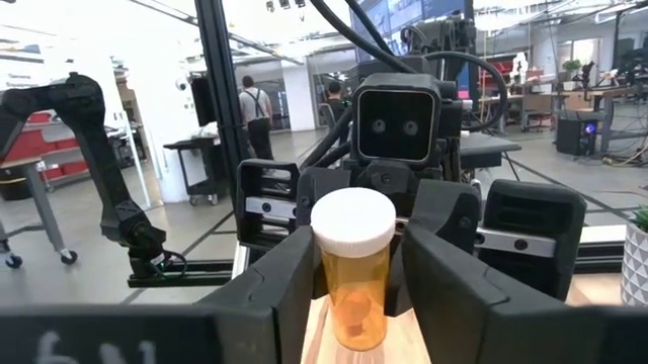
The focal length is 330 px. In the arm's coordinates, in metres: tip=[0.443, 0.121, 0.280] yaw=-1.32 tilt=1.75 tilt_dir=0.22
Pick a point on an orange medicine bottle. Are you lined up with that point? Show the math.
Orange medicine bottle: pixel (354, 212)
Spot straight below the gripper: (371, 319)
Offset right in the picture ~ -0.001 m
Offset up in the picture ~ -0.008 m (measured parallel to the ground, though from here the point appears above the landing spot)
Picture right, in the arm's axes = (cos(yaw), sin(yaw)) = (cos(-1.32), sin(-1.32)) = (0.248, -0.969)
Picture up, in the arm's axes = (-sin(yaw), cos(yaw)) = (0.969, 0.248)
Move = offset right * picture right + offset up * picture up = -0.001 * (0.248, -0.969) + (-0.008) * (0.969, 0.248) = (-0.008, -0.001) m
Target = tip + move = (0.443, 0.121) + (-0.008, -0.001) = (0.435, 0.120) m
Distance to move = sqrt((-0.008)**2 + (-0.001)**2) = 0.008 m
Lined up (within 0.02 m)? 0.008 < 0.02, so yes
